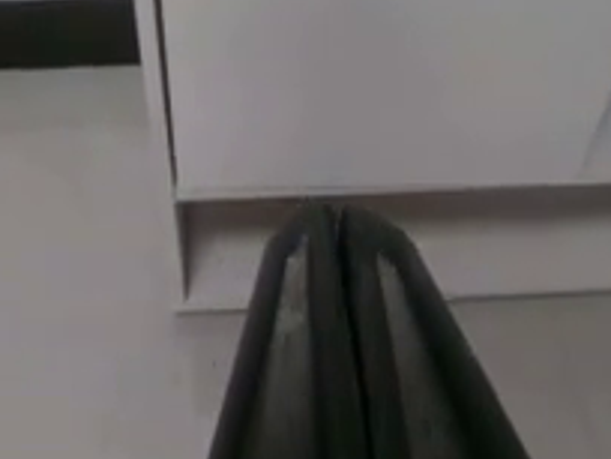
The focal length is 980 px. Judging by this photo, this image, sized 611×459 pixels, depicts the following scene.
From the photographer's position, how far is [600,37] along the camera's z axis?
22.66 inches

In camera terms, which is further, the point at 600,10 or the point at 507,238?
the point at 507,238

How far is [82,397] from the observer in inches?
28.36

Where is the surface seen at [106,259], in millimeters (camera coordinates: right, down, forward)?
(-167, 25, 794)

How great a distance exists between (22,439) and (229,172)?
0.839 ft

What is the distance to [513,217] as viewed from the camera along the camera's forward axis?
79.8cm

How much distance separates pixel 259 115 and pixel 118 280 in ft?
0.824

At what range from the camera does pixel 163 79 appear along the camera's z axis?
22.09 inches

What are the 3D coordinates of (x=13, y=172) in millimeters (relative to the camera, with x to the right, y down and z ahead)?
(-257, -49, 836)

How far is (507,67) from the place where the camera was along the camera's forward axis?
0.587 m

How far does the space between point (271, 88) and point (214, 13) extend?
0.064 meters

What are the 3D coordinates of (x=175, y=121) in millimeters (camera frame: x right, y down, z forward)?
(-81, -65, 590)

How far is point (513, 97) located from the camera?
0.607 meters

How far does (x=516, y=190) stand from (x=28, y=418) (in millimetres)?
426

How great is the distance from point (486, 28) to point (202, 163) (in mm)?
193

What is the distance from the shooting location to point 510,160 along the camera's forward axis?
652 millimetres

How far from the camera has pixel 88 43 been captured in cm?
88.6

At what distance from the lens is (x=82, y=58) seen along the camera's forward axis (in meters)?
0.899

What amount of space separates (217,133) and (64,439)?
26.4 centimetres
